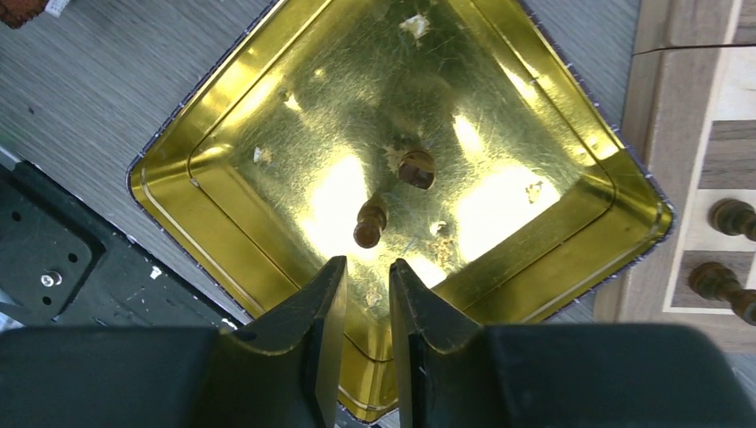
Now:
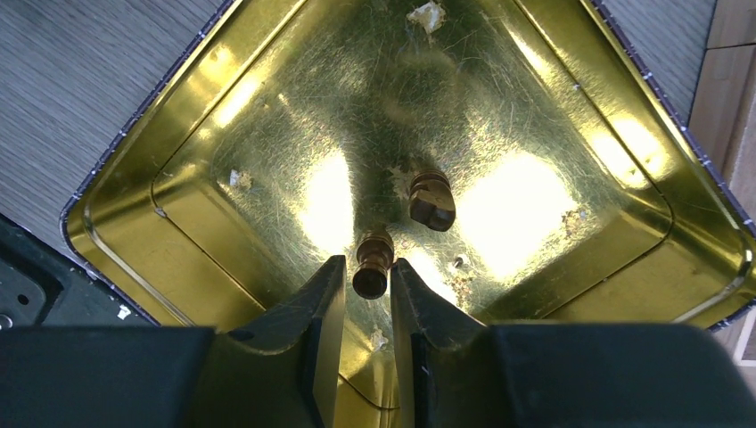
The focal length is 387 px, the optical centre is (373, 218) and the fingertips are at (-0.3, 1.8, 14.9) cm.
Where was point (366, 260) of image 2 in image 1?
[363, 220]
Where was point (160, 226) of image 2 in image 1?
[194, 193]
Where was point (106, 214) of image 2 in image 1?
[156, 174]
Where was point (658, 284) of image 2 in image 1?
[603, 242]
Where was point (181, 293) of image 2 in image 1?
[211, 244]
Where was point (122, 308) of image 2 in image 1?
[154, 268]
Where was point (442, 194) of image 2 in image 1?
[424, 161]
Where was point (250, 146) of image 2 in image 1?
[272, 127]
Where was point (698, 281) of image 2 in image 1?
[630, 235]
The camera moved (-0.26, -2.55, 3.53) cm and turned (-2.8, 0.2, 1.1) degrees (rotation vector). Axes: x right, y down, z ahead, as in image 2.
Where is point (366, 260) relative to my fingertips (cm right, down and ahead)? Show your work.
Match in image 1: (363, 220)
Lens distortion: small
Without the rotation = (363, 220) rotated by (2.8, -0.2, -1.1) degrees = (361, 201)
Parallax in y = 201 − 260 = -59 px
Pixels from centre = 201 − 218 = -17 px
Depth = (focal length × move down − pixels from centre × move ahead) ÷ parallax = (387 × (-2.55) − (-17) × 3.53) ÷ (-59) = (-986.85 − (-60.01)) ÷ (-59) = -926.84 ÷ (-59) = 15.7 cm
Right of the camera = (x − centre x) × depth ÷ focal length = (366 − 373) × 15.7 ÷ 387 = -0.3 cm
Down from the camera = (y − centre y) × depth ÷ focal length = (260 − 218) × 15.7 ÷ 387 = 1.7 cm
Offset = (right, down, depth) − fingertips = (-0.3, 1.7, 15.7) − (-0.3, 1.8, 14.9) = (0.0, -0.1, 0.8) cm
Would closing now pinch that exact spot? maybe
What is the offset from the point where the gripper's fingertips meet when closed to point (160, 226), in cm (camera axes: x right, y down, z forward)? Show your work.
Match in image 1: (194, 193)
Lens distortion: small
Without the rotation = (194, 193) rotated by (2.8, -0.2, -1.1) degrees = (191, 177)
Parallax in y = 177 − 226 = -49 px
Pixels from centre = 177 − 218 = -41 px
Depth = (focal length × move down − pixels from centre × move ahead) ÷ parallax = (387 × (-2.55) − (-41) × 3.53) ÷ (-49) = (-986.85 − (-144.73)) ÷ (-49) = -842.12 ÷ (-49) = 17.2 cm
Right of the camera = (x − centre x) × depth ÷ focal length = (160 − 373) × 17.2 ÷ 387 = -9.5 cm
Down from the camera = (y − centre y) × depth ÷ focal length = (226 − 218) × 17.2 ÷ 387 = 0.4 cm
Offset = (right, down, depth) − fingertips = (-9.5, 0.4, 17.2) − (-0.3, 1.8, 14.9) = (-9.2, -1.4, 2.3) cm
Would closing now pinch that exact spot? no
